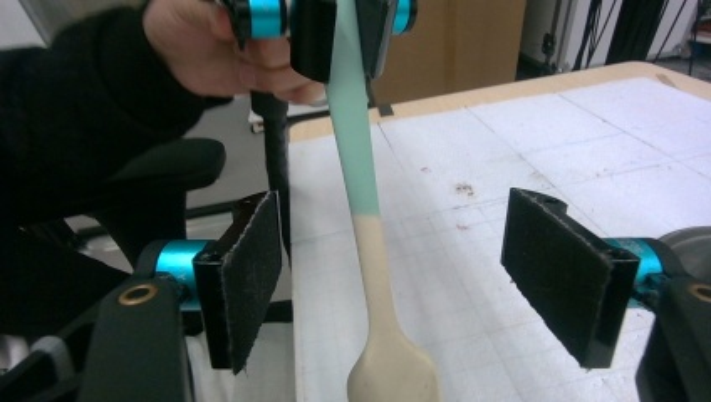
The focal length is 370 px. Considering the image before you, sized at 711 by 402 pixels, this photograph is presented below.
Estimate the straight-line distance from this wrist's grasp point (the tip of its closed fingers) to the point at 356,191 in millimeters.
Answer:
13

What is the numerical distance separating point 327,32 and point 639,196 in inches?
13.29

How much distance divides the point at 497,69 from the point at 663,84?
1544mm

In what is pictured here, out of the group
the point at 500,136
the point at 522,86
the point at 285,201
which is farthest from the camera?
the point at 522,86

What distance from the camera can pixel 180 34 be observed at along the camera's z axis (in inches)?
8.11

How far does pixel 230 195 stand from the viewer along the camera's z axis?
1.483 metres

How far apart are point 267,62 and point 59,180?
0.235 m

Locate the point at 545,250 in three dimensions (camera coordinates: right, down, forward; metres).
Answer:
(0.045, 0.012, 0.085)

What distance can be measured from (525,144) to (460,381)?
11.33 inches

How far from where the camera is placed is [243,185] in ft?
5.011

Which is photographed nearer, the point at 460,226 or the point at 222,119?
the point at 460,226

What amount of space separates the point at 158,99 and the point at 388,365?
226mm

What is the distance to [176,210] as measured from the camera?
1.355 ft

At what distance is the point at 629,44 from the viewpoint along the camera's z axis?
117.3 cm

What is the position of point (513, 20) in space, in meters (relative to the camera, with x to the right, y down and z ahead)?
(0.776, -0.881, 1.775)

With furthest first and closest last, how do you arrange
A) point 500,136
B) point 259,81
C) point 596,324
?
1. point 500,136
2. point 259,81
3. point 596,324

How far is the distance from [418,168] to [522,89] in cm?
27.4

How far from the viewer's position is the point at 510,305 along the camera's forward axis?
0.799 feet

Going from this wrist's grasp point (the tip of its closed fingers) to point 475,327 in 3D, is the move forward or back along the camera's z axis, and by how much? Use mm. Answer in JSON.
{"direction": "forward", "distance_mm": 122}

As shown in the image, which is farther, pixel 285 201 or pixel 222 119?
pixel 222 119

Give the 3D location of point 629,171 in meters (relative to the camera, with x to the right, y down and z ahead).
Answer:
(0.261, -0.027, 0.344)

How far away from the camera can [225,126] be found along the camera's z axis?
2.080 metres

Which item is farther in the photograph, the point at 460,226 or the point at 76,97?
the point at 460,226

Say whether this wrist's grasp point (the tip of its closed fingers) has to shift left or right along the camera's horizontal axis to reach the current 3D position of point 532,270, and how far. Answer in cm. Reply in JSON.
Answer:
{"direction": "right", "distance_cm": 3.5}

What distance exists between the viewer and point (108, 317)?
59 mm

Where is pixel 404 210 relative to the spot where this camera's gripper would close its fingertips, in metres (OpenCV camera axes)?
(0.037, 0.003, 0.227)

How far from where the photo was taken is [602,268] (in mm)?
66
